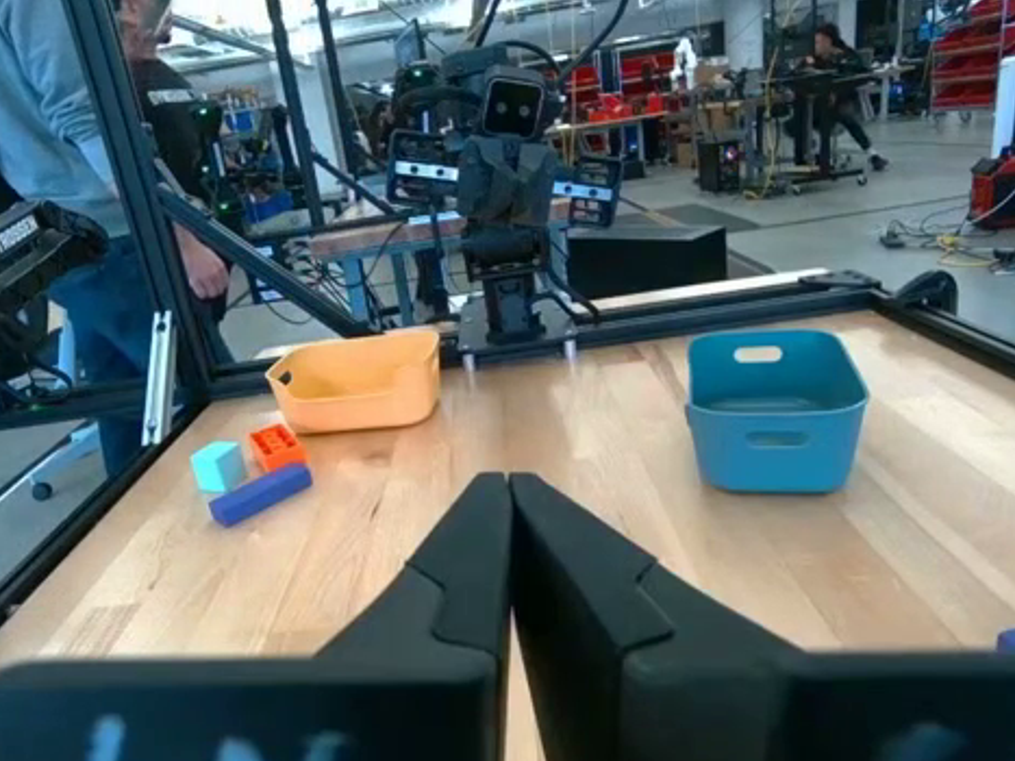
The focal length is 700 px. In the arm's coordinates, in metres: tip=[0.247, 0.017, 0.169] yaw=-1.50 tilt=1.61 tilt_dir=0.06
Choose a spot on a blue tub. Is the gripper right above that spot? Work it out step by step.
Blue tub: at (770, 431)
Spot straight below the gripper: below the picture
Error right in the picture ≈ 0.159 m
Error up in the picture ≈ 0.283 m
Picture right, in the arm's axes = (cos(yaw), sin(yaw)) = (cos(-1.50), sin(-1.50)) = (0.071, -0.997)
Picture up, in the arm's axes = (-sin(yaw), cos(yaw)) = (0.997, 0.071)
Move = error right * picture right + error up * picture up = 0.159 * (0.071, -0.997) + 0.283 * (0.997, 0.071) = (0.293, -0.138) m
Goal = tip + move = (0.247, 0.017) + (0.293, -0.138) = (0.540, -0.121) m
Length of the move = sqrt(0.293^2 + (-0.138)^2) = 0.324 m
Lined up (within 0.02 m)? 0.324 >= 0.02, so no
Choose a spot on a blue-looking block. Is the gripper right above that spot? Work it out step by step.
Blue-looking block: at (287, 479)
Spot straight below the gripper: below the picture
Error right in the picture ≈ -0.161 m
Error up in the picture ≈ 0.387 m
Picture right, in the arm's axes = (cos(yaw), sin(yaw)) = (cos(-1.50), sin(-1.50)) = (0.071, -0.997)
Picture up, in the arm's axes = (-sin(yaw), cos(yaw)) = (0.997, 0.071)
Move = error right * picture right + error up * picture up = -0.161 * (0.071, -0.997) + 0.387 * (0.997, 0.071) = (0.374, 0.188) m
Goal = tip + move = (0.247, 0.017) + (0.374, 0.188) = (0.621, 0.205) m
Length of the move = sqrt(0.374^2 + 0.188^2) = 0.419 m
Lined up (within 0.02 m)? 0.419 >= 0.02, so no
